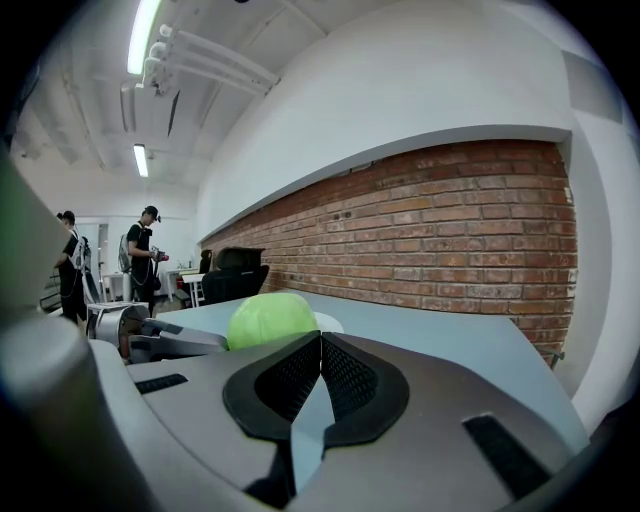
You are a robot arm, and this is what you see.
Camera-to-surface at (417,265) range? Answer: approximately 21.3 inches
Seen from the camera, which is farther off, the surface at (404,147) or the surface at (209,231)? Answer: the surface at (209,231)
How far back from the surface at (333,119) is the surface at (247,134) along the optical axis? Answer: approximately 26.6 inches
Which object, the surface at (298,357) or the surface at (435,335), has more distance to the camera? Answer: the surface at (435,335)
